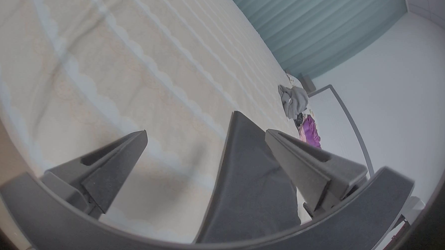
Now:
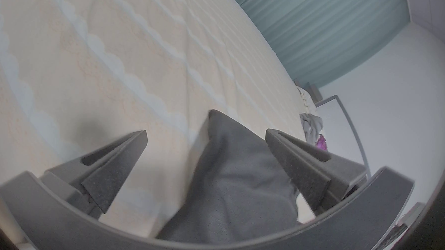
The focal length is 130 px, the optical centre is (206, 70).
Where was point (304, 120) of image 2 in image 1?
[283, 92]
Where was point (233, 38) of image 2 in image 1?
out of view
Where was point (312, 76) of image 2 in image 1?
[305, 65]
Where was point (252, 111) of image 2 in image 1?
[167, 7]
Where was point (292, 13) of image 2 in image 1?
out of view
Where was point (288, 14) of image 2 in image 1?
out of view
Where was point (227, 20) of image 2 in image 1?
out of view
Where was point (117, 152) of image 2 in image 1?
on the gripper
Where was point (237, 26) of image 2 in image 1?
out of view
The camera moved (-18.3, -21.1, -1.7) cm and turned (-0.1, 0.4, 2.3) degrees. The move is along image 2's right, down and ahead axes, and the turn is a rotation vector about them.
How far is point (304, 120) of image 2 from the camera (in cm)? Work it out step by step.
In image 1: (283, 92)
Lens distortion: too large to triangulate
Estimated depth ≈ 64.3 cm
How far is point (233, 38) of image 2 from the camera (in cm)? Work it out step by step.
In image 1: out of view, so can't triangulate
Estimated depth ≈ 39.9 cm
